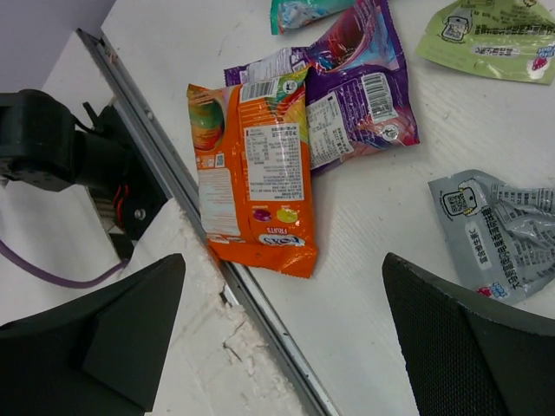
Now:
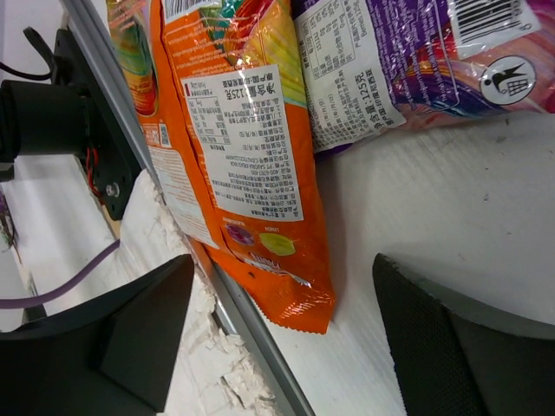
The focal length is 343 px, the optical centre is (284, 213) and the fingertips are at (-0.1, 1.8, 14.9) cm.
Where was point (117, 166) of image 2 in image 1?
[147, 197]
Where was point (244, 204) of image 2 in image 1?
[271, 193]
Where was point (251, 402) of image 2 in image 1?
[249, 353]
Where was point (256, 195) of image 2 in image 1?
[279, 186]
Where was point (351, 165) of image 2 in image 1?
[325, 180]
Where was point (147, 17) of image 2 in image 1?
[227, 99]
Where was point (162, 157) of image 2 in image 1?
[213, 174]
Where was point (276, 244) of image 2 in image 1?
[286, 216]
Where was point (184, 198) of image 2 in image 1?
[221, 200]
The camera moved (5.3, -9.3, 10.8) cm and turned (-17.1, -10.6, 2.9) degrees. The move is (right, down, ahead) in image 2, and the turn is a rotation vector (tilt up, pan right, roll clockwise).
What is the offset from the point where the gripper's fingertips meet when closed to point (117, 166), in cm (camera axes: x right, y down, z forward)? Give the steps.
Same point in image 1: (147, 197)
Lens distortion: small
Corrected for the turn = (147, 197) rotated by (17.1, 10.6, -2.9) degrees = (208, 99)
Parallax in x = 208 - 117 = 91 px
Pixels from centre = 208 - 284 = -76 px
Depth = (focal length * move right - pixels from centre * move ahead) / parallax = (343 * 5.3 - (-76) * 10.8) / 91 = (1817.9 - (-820.8)) / 91 = 2638.7 / 91 = 29.0 cm
Right of the camera ~ -14.3 cm
Down from the camera ~ -4.0 cm
From the fingertips = (right, down, depth) - fingertips = (-14.3, -4.0, 29.0) - (-0.1, 1.8, 14.9) = (-14.2, -5.8, 14.1) cm
Between the fingers? no
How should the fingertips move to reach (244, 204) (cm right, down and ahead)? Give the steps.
Same point in image 1: (271, 193)
Lens distortion: small
Corrected for the turn = (271, 193) rotated by (17.1, 10.6, -2.9) degrees = (333, 83)
Parallax in y = 83 - 204 = -121 px
Pixels from centre = 83 - 213 = -130 px
Depth = (focal length * move down - pixels from centre * move ahead) / parallax = (343 * (-9.3) - (-130) * 10.8) / (-121) = (-3189.9 - (-1404)) / (-121) = -1785.9 / (-121) = 14.8 cm
Right of the camera = (x - centre x) * depth / focal length = (244 - 284) * 14.8 / 343 = -1.7 cm
Down from the camera = (y - centre y) * depth / focal length = (204 - 213) * 14.8 / 343 = -0.4 cm
From the fingertips = (right, down, depth) - fingertips = (-1.7, -0.4, 14.8) - (-0.1, 1.8, 14.9) = (-1.6, -2.2, -0.1) cm
Between the fingers? no
